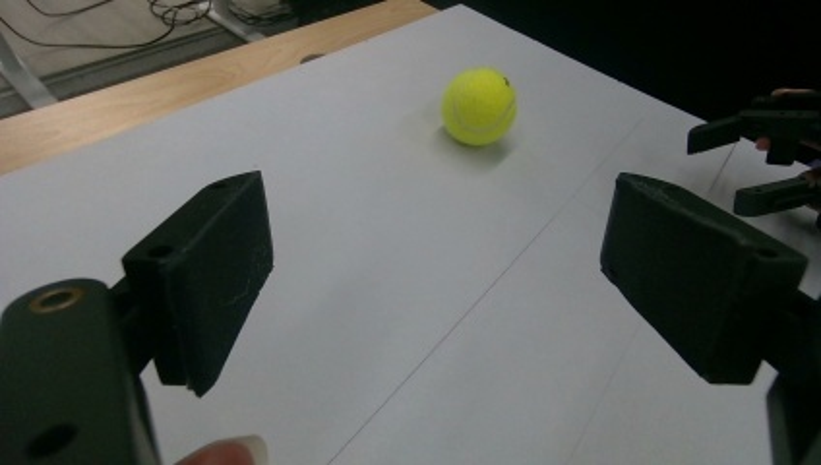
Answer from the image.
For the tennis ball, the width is sixty-two millimetres.
